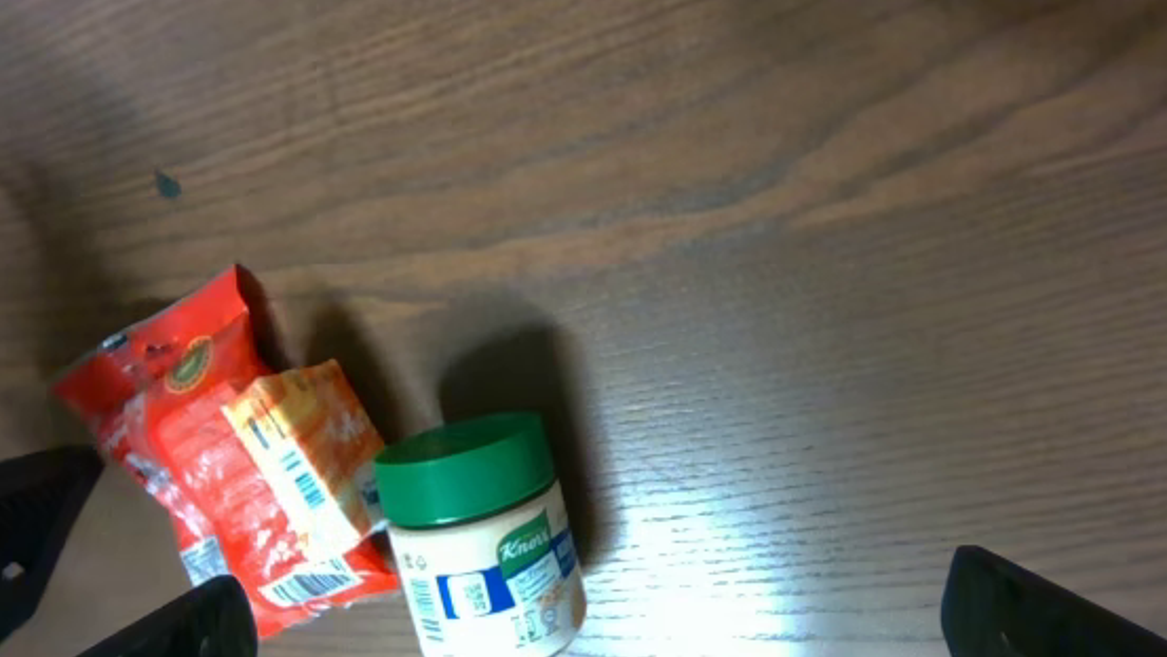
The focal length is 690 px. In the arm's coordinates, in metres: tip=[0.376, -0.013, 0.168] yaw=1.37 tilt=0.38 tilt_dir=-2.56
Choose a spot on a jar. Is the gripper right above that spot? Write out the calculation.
Jar: at (467, 482)
Where the gripper would land: (708, 390)
Error right in the picture ≈ -0.073 m
Error up in the picture ≈ -0.025 m
Picture right, in the arm's axes = (cos(yaw), sin(yaw)) = (cos(1.37), sin(1.37)) = (0.199, 0.980)
Picture up, in the arm's axes = (-sin(yaw), cos(yaw)) = (-0.980, 0.199)
Move = error right × picture right + error up × picture up = -0.073 × (0.199, 0.980) + (-0.025) × (-0.980, 0.199) = (0.010, -0.077) m
Target = tip + move = (0.376, -0.013) + (0.010, -0.077) = (0.386, -0.090) m
Length of the move = √(0.010² + (-0.077)²) = 0.078 m
Lined up (within 0.02 m)? 0.078 ≥ 0.02, so no
